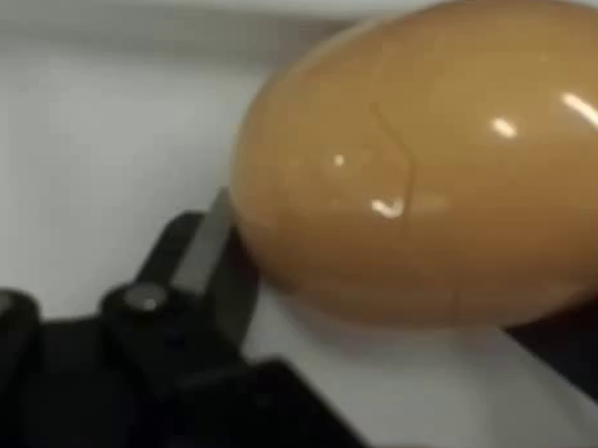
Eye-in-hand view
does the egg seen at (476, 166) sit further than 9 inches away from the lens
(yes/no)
no
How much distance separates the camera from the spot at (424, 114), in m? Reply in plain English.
The z-distance from the camera to the spot at (424, 114) is 0.125 metres.
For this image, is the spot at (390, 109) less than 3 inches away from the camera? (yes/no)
no
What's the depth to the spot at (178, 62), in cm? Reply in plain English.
The estimated depth of the spot at (178, 62) from the camera is 17.9 centimetres.
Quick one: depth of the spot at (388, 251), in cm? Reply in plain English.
Looking through the camera, the spot at (388, 251) is about 12.8 centimetres away.
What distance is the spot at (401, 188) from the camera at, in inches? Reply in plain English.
The estimated depth of the spot at (401, 188) from the camera is 4.9 inches.
